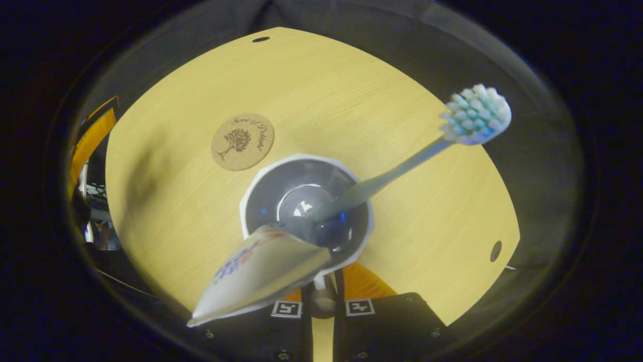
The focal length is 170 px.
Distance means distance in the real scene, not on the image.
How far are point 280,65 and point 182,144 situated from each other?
0.865 ft

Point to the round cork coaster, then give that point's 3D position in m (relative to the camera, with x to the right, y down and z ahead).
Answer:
[242, 142], at (-0.114, -0.067, 0.233)

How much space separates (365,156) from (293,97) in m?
0.160

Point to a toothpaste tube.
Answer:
(257, 271)

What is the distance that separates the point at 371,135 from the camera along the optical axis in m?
0.231

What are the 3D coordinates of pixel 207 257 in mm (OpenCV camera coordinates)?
(-157, 115, 178)

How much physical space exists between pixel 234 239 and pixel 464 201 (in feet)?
1.067

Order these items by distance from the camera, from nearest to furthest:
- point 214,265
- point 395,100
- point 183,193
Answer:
point 214,265 → point 183,193 → point 395,100

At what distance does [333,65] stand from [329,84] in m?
0.083

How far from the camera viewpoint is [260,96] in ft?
0.852

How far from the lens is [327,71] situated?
0.280 meters

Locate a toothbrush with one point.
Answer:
[474,114]

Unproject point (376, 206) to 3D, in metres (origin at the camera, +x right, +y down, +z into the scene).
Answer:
(0.066, 0.033, 0.197)

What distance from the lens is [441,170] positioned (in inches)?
8.31

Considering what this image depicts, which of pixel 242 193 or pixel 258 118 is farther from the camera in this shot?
pixel 258 118

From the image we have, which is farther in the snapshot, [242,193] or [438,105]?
[438,105]

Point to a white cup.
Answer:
[247,202]

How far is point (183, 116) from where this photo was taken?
25.4cm

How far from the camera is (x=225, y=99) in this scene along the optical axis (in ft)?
0.857

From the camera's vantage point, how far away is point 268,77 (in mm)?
277

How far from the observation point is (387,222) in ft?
0.620
